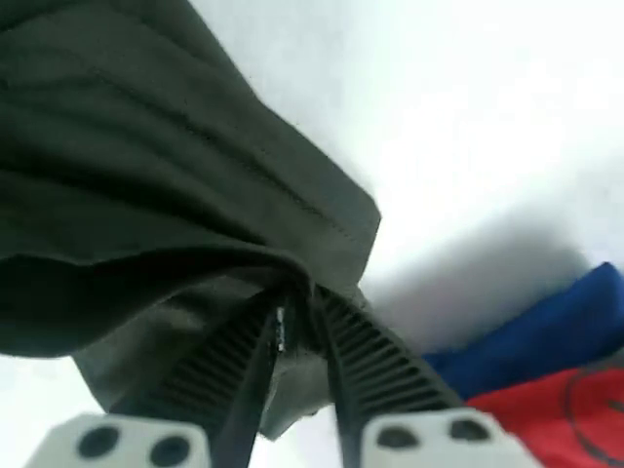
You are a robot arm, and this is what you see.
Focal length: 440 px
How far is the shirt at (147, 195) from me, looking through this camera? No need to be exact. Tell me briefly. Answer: Roughly 14 cm.
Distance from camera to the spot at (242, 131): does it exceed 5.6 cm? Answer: yes
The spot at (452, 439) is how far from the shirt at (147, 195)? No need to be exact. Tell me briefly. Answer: approx 11 cm
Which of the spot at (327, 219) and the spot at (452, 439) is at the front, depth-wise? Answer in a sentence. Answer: The spot at (452, 439) is in front.
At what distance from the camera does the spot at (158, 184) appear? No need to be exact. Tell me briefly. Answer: 14 cm from the camera.
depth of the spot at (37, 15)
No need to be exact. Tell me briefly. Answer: About 12 cm.
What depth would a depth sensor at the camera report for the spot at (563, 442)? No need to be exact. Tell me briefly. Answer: 12 cm.
